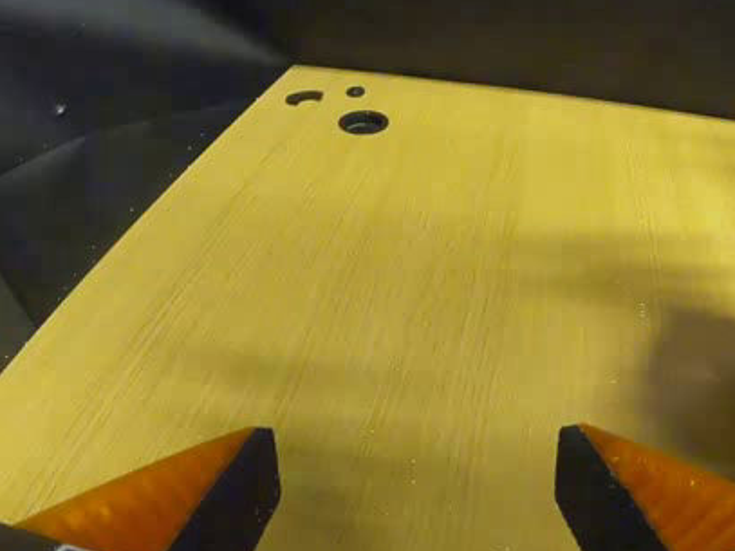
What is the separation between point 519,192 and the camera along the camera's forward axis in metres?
0.50

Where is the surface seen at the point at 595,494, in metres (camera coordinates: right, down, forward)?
(0.058, 0.068, 0.135)

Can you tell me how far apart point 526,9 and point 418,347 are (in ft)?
1.35

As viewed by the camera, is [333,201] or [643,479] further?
[333,201]

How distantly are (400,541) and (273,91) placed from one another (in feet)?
1.92

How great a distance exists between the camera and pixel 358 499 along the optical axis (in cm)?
29.2

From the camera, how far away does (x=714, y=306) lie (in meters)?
0.39

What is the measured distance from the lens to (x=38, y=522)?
0.10 m

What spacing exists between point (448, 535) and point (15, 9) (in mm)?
717

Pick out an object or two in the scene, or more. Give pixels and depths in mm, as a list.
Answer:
- table (403,277): 424 mm

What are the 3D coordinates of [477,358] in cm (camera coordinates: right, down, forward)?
(7.0, 6.2, 36.5)

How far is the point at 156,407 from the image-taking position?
1.092 ft

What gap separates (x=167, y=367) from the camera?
35.6 cm

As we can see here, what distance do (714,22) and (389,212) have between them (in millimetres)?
409

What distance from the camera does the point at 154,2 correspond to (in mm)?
584

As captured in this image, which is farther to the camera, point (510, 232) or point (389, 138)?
point (389, 138)

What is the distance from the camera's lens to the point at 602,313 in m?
0.39
